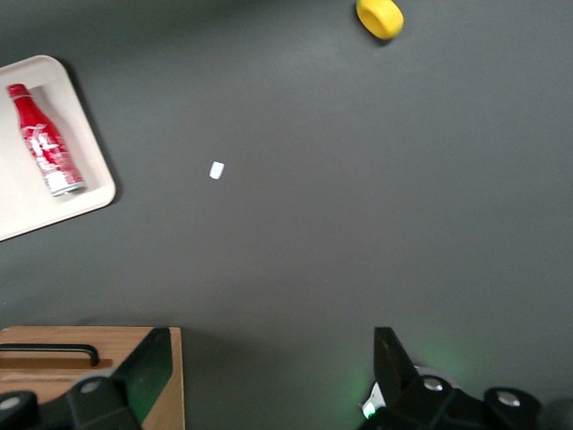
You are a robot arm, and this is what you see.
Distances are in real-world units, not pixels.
how far between point 116,243 and point 475,42 -> 28.9 inches
How far off is point 105,47 from whoever took this picture? -> 22.8 inches
Are the camera and point 116,243 separated by more than 60 inches? -> no
Next, the distance between point 105,47 and point 533,234. -> 33.3 inches
Need the farther of point 512,399 and point 269,344 from the camera. -> point 269,344
